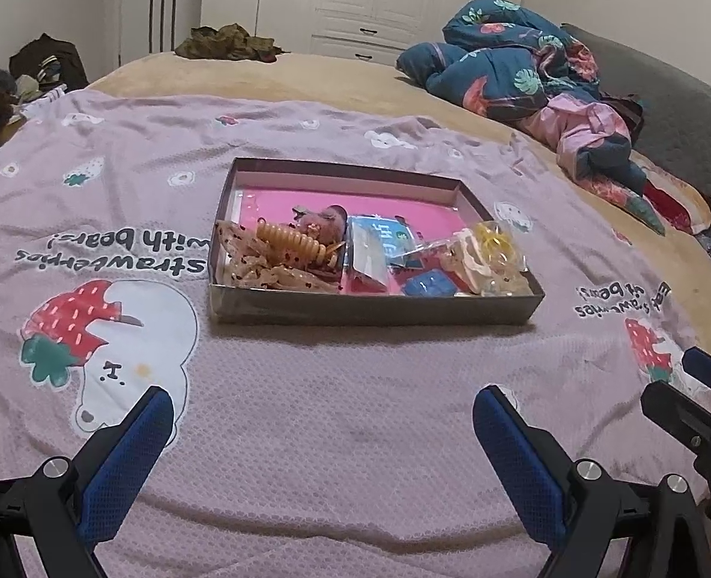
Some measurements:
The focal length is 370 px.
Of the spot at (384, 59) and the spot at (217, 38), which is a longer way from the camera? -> The spot at (384, 59)
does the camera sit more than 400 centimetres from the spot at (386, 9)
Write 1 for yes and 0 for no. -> 0
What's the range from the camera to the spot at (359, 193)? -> Around 46.4 centimetres
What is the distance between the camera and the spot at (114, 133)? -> Around 46.1 centimetres
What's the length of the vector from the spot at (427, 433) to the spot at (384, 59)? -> Around 278.9 centimetres
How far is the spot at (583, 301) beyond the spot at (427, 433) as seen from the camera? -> Around 15.7 centimetres
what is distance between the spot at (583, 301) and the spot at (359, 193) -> Around 31.6 centimetres
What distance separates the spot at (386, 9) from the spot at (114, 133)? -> Around 247.3 centimetres
